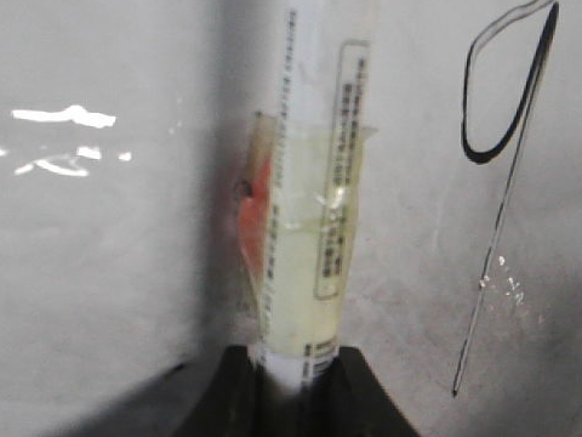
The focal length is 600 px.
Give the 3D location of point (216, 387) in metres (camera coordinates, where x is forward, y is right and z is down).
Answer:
(0.094, -0.012, 0.027)

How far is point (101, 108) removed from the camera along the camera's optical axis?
99 millimetres

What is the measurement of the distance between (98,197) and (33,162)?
0.012 m

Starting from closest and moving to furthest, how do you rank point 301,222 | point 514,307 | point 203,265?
1. point 301,222
2. point 203,265
3. point 514,307

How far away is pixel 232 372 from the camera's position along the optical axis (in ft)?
0.326

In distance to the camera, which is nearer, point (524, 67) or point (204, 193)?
point (204, 193)

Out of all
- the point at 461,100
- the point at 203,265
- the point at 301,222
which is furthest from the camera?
the point at 461,100

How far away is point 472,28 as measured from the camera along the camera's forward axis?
0.149 m

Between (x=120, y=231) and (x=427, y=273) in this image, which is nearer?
(x=120, y=231)

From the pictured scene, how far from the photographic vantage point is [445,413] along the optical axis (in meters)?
0.188

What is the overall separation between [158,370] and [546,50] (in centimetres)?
13.6

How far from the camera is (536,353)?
217mm

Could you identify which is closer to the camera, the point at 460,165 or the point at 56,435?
the point at 56,435

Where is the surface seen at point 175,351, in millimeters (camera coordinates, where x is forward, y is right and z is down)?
(119, -23, 26)

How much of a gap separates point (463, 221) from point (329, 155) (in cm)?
8.6

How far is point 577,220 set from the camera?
0.210 m

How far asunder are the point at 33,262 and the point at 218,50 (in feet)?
0.161

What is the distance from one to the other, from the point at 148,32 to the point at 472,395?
15.5 cm

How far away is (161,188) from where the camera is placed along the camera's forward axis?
0.109m

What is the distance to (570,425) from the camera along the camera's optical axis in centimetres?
25.4

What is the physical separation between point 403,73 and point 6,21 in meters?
0.084

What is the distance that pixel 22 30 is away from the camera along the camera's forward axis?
0.296ft

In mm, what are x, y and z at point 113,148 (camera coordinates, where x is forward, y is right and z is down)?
(102, -30, -12)
